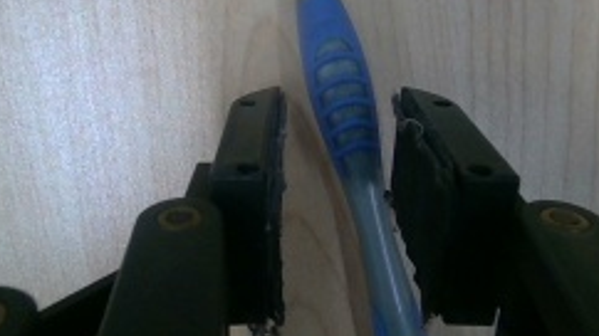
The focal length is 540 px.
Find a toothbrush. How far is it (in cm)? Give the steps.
Location: (327, 43)
Edge pixels: (319, 116), (374, 104)
Size in the image = sqrt((374 - 319)**2 + (116 - 104)**2) = 56 px
Actual size ~ 1.2 cm
Distance = focal length * actual size / size in the image = 540 * 1.2 / 56 = 11.6 cm
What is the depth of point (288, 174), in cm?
12.2
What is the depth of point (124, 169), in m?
0.12
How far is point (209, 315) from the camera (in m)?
0.06
